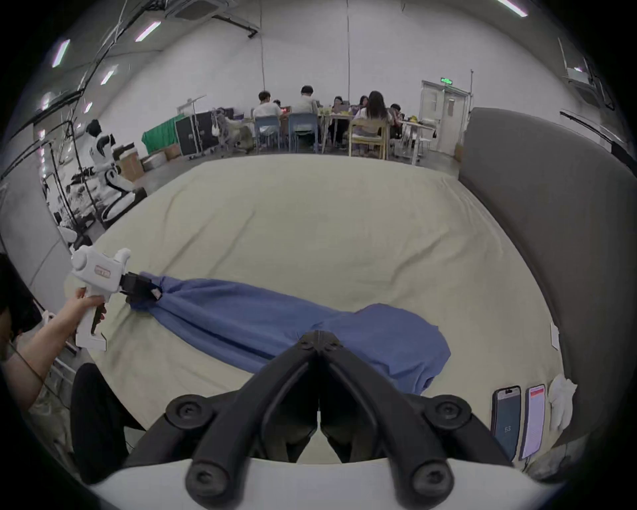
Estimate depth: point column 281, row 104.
about 457.5 cm
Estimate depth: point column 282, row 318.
about 30.3 cm
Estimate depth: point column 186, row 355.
about 25.0 cm
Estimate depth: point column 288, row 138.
about 330.2 cm
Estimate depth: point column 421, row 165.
about 309.4 cm
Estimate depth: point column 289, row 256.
about 43.9 cm
